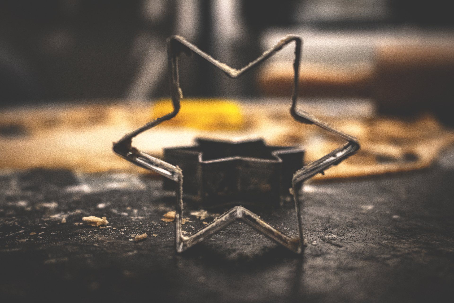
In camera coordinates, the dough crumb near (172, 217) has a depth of 163 mm.
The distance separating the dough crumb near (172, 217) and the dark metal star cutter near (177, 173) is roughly 25 mm.
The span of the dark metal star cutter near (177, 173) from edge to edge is 68 mm.
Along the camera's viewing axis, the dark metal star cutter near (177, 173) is 143 mm out.
